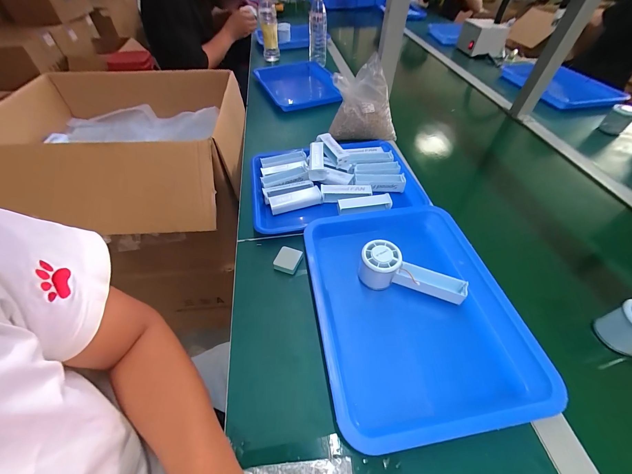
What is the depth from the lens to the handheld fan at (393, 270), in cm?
39.5
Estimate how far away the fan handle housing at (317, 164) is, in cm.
56.6
